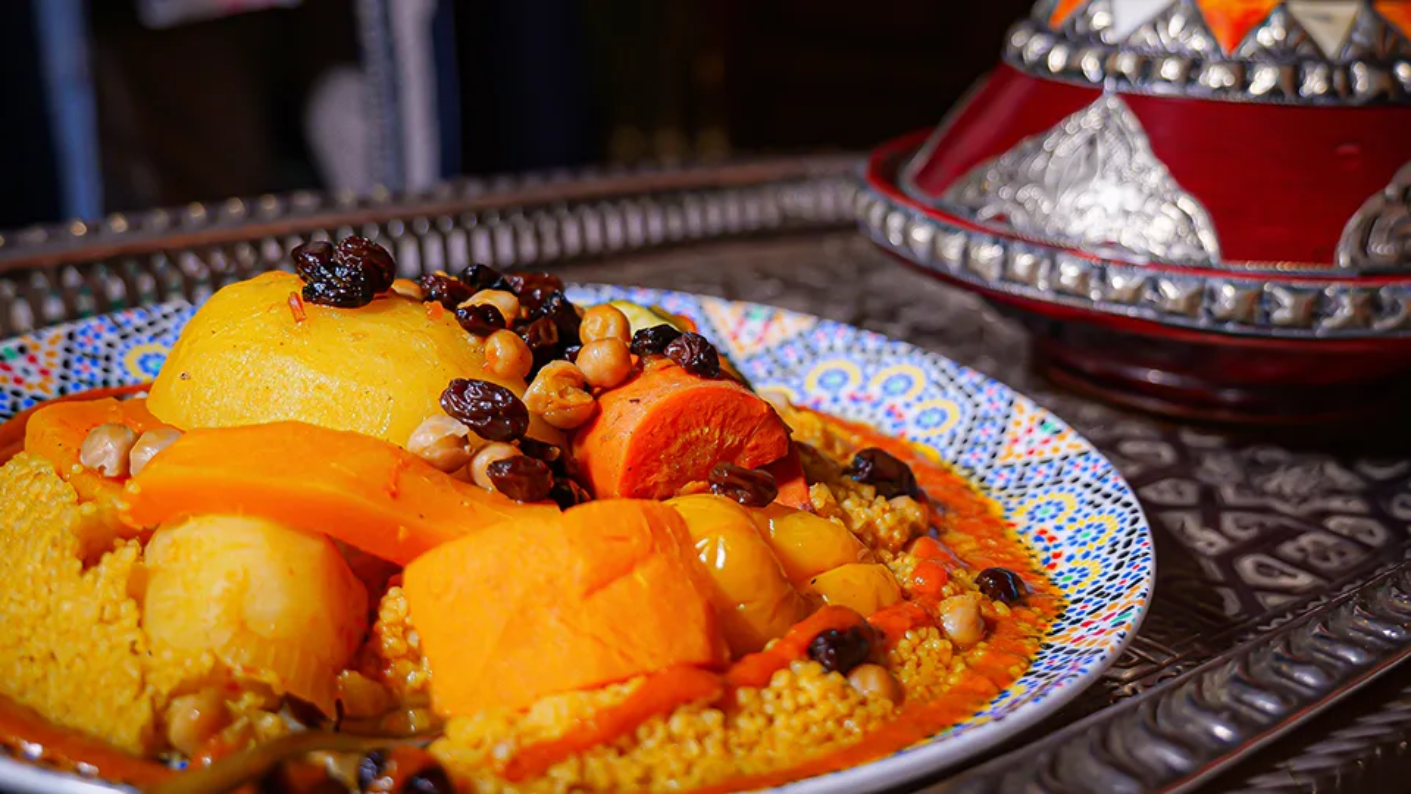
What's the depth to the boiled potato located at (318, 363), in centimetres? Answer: The camera is 43.7 cm from the boiled potato located at (318, 363).
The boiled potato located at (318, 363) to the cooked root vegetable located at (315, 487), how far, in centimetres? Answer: Around 4.6 cm, point to point.
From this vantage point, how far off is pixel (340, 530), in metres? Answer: Roughly 0.404 m from the viewpoint.
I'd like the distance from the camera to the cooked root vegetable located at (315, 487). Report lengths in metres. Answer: Estimated at 0.399 m.
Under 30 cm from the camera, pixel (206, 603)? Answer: no
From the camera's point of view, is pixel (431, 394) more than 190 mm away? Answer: yes
